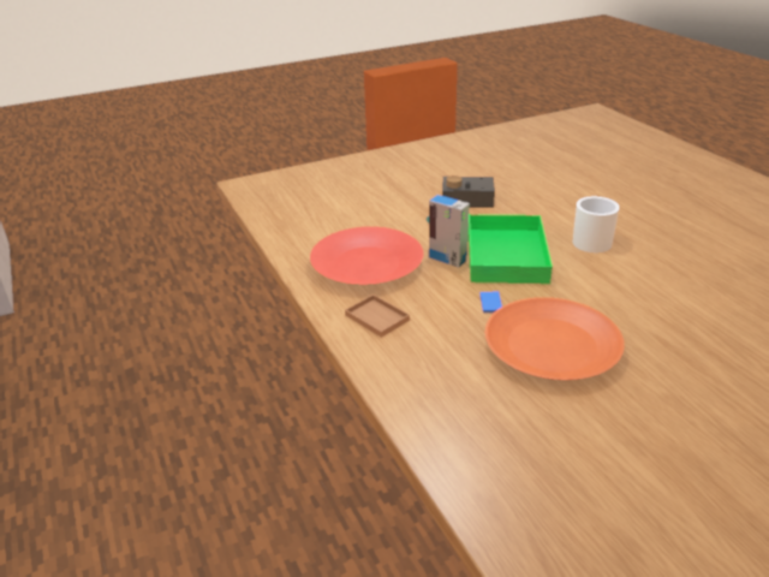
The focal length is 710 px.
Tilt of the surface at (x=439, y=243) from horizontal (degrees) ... 90°
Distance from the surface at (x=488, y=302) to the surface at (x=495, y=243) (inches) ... 8.3 inches
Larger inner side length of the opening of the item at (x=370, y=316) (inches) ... 3.3 inches
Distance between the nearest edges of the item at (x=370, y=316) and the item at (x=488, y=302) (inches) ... 4.8 inches
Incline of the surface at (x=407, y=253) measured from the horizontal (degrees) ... 27°
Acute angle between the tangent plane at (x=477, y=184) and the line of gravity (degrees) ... 89°
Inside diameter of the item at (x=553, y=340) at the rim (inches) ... 7.9 inches
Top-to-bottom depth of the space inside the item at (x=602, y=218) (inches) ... 2.8 inches
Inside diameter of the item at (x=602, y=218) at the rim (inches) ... 2.6 inches
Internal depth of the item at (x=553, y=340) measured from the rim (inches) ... 0.7 inches
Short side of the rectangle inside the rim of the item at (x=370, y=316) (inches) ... 2.4 inches
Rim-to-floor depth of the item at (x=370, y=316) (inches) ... 0.4 inches
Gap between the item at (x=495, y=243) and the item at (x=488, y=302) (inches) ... 1.5 inches
